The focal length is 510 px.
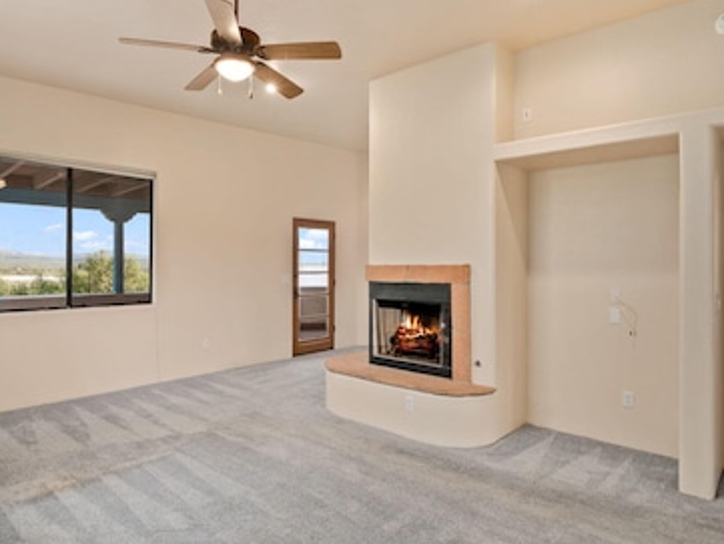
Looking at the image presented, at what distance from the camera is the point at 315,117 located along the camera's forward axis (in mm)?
6247

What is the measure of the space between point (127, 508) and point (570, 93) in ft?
14.1

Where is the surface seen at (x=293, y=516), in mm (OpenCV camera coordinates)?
(-403, 1358, 2935)

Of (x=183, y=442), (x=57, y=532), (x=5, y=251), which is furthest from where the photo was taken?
(x=5, y=251)

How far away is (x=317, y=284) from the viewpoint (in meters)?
7.94

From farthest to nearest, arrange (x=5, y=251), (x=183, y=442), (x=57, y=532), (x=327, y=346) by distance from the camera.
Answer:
(x=327, y=346) > (x=5, y=251) > (x=183, y=442) > (x=57, y=532)

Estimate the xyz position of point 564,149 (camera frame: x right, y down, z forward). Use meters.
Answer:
(1.46, -0.92, 3.94)

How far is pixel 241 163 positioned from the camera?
6.64 metres

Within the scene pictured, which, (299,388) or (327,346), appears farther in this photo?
(327,346)

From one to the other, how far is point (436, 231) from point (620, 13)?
208cm

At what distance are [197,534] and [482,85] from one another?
12.5ft

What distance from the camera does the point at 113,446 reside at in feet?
12.6

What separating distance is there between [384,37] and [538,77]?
134cm

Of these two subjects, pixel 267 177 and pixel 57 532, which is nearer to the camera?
pixel 57 532

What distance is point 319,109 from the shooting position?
5.91 meters

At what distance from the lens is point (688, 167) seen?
349cm

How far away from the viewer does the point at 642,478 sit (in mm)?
3708

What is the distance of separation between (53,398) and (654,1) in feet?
20.1

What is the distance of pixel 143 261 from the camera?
5802mm

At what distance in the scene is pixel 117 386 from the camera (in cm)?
544

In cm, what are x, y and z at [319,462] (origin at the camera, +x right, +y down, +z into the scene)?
(-33, 134, 372)

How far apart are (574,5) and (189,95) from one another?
145 inches

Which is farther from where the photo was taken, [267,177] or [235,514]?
[267,177]
